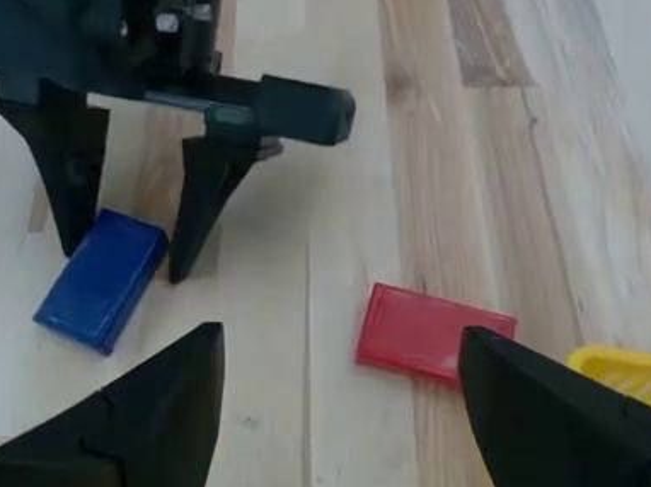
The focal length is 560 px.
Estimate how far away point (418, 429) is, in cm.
23.2
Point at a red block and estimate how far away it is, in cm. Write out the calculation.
Location: (414, 324)
Edges: (427, 375), (445, 300)
Size in pixels = √((445 - 427)² + (375 - 300)²) = 77 px
True size ≈ 3.3 cm
Distance from the camera = focal length · true size / size in pixels = 560 · 3.3 / 77 = 24.0 cm
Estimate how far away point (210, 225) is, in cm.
25.1
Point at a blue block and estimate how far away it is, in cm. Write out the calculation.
Location: (96, 293)
Edges: (70, 337), (136, 220)
Size in pixels = √((136 - 70)² + (337 - 220)²) = 134 px
True size ≈ 6.2 cm
Distance from the camera = focal length · true size / size in pixels = 560 · 6.2 / 134 = 25.9 cm
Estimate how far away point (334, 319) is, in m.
0.254
